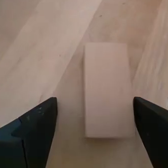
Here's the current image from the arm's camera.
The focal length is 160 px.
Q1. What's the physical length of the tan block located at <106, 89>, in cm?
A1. 6 centimetres

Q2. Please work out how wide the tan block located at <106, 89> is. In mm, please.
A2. 29 millimetres

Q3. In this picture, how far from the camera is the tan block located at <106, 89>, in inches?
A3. 4 inches

